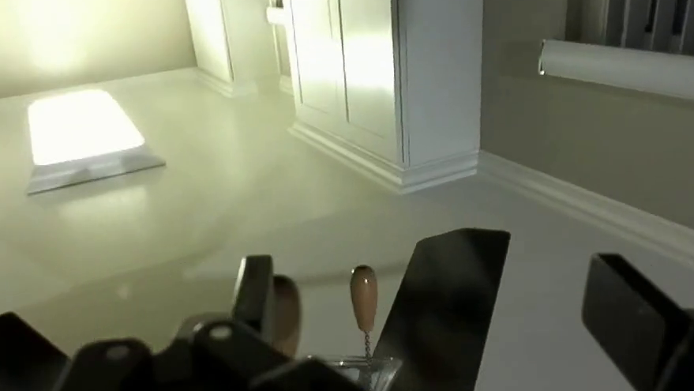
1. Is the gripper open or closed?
The gripper looks open, with its dark fingers apart.
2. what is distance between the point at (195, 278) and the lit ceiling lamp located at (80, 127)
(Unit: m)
A string stretched from the point at (195, 278) to the lit ceiling lamp located at (80, 127) would measure 1.70 m.
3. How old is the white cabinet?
Can't tell from the photo.
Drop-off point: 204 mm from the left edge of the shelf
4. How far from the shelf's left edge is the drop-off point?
204 mm
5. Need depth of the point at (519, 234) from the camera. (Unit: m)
The camera sees the point at (519, 234) at a depth of 1.63 m.
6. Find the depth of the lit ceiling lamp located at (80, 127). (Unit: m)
Relative to the camera, the lit ceiling lamp located at (80, 127) sits at a depth of 2.85 m.
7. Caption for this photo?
Upside-down view of a room's ceiling and cabinets
